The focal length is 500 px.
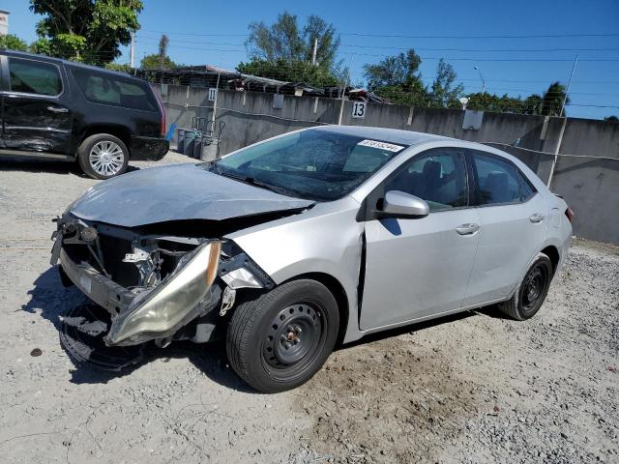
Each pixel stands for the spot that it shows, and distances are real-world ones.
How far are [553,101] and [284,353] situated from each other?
11.2 metres

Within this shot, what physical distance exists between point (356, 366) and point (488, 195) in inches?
71.1

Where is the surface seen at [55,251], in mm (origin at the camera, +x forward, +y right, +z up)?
(3330, -1675, -131)

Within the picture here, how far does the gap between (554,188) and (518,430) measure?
813 centimetres

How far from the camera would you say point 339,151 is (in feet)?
12.7

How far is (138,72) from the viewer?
30203mm

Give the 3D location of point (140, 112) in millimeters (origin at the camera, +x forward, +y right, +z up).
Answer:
(9086, -3038, 2150)

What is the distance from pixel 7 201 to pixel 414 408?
5970 mm

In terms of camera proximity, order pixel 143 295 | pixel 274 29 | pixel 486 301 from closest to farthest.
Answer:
pixel 143 295 < pixel 486 301 < pixel 274 29

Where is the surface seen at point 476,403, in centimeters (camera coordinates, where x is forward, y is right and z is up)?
(338, 112, -115)

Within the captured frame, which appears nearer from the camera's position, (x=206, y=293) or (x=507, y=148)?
(x=206, y=293)

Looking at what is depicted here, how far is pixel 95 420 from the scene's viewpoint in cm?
268

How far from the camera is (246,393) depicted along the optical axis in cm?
309

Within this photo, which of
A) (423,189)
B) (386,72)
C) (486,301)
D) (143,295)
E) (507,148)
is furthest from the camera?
(386,72)

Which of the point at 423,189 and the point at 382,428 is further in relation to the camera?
the point at 423,189

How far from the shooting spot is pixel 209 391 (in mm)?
3078

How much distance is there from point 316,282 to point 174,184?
126 centimetres

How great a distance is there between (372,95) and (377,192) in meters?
24.2

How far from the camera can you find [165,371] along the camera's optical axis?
3236mm

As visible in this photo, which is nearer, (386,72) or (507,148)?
(507,148)

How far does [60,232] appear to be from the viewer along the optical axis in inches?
132

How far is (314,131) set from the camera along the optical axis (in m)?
4.37

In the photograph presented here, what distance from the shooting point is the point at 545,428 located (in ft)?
10.5
